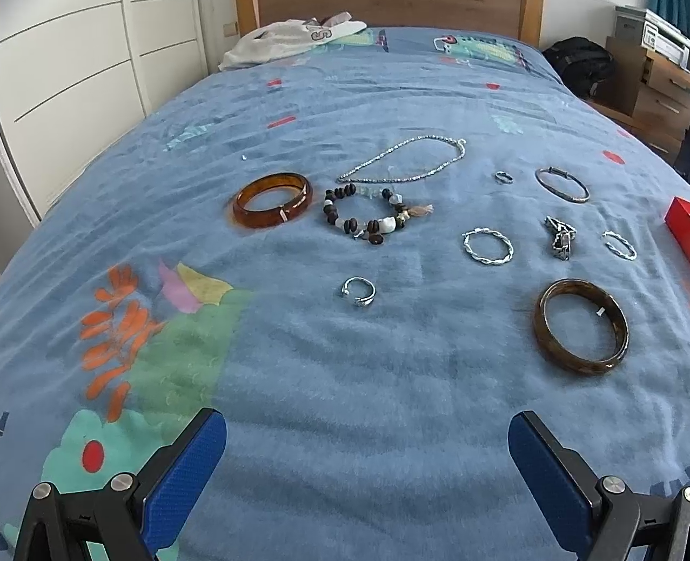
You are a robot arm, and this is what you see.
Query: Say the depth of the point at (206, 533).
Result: The depth is 0.122 metres.
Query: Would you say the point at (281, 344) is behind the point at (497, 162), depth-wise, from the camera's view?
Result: no
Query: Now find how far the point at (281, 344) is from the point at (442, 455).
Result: About 0.113 metres.
